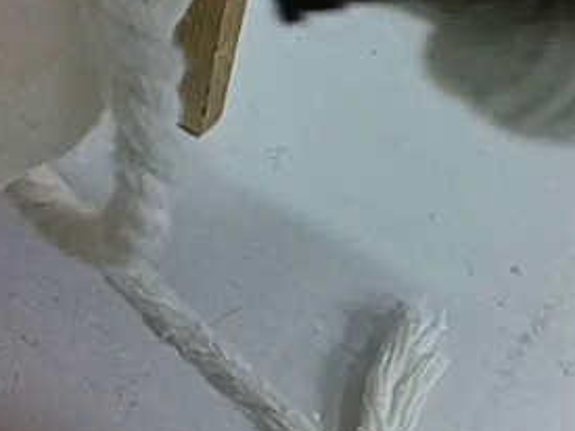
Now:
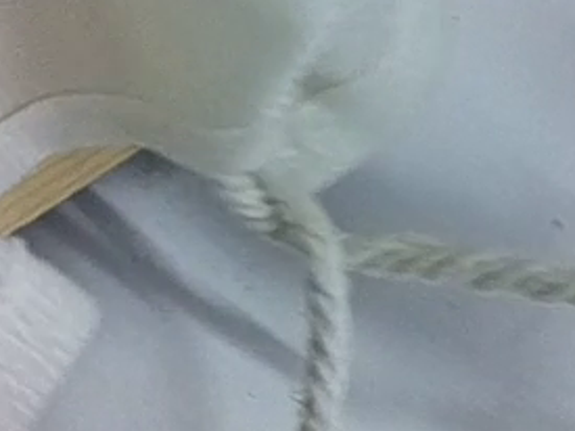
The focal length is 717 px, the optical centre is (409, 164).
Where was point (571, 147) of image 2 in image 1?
[523, 176]
